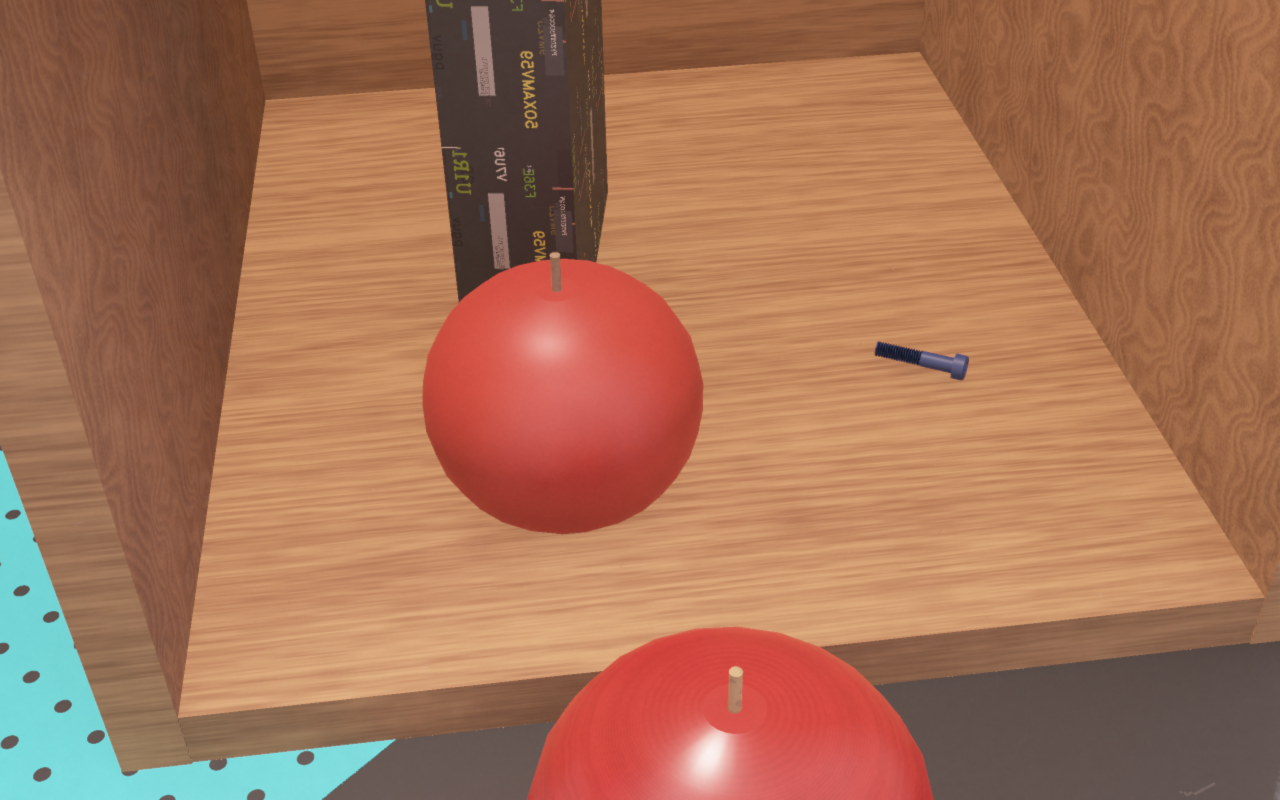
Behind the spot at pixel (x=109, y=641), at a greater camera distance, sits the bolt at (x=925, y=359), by 11.5 cm.
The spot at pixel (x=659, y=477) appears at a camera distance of 37.5 cm.
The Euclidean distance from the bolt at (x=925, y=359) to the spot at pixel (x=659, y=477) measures 11.5 cm.
